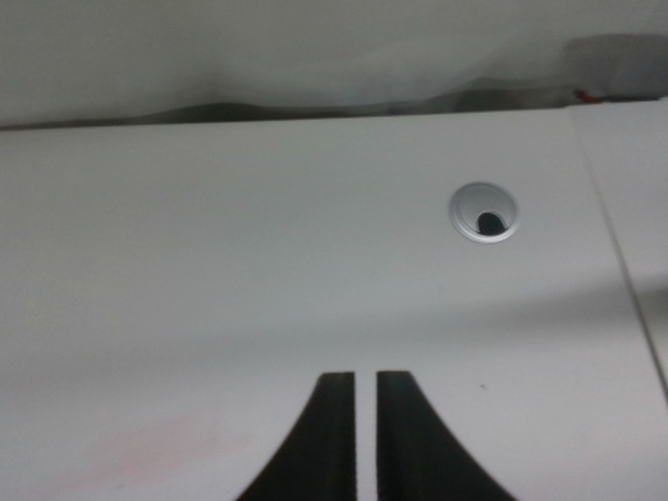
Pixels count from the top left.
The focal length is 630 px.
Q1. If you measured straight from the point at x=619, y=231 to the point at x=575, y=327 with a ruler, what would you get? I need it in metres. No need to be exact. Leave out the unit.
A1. 0.10

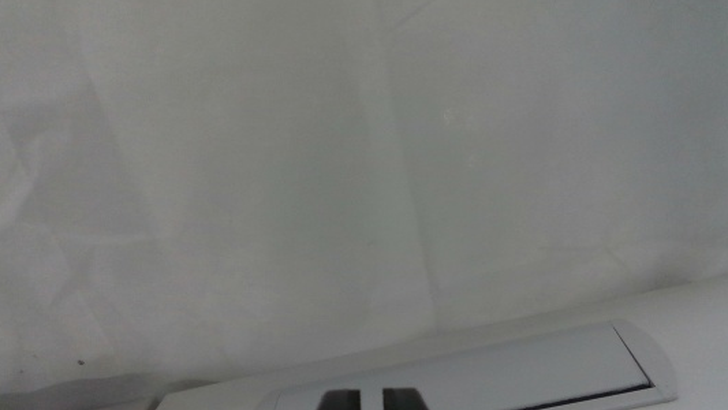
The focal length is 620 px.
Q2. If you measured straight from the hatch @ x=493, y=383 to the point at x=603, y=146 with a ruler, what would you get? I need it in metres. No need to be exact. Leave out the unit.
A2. 0.22

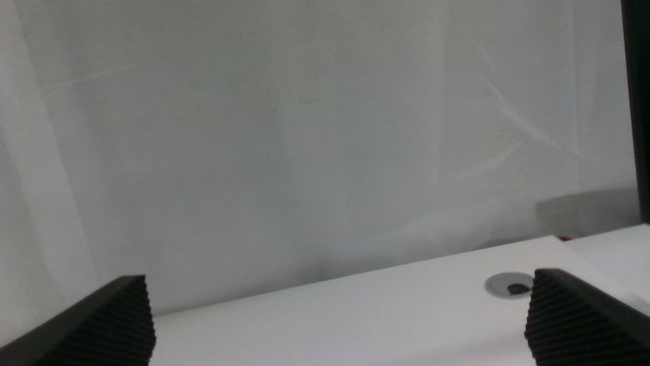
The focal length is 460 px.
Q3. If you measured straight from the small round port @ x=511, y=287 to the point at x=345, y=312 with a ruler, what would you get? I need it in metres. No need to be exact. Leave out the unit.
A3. 0.19

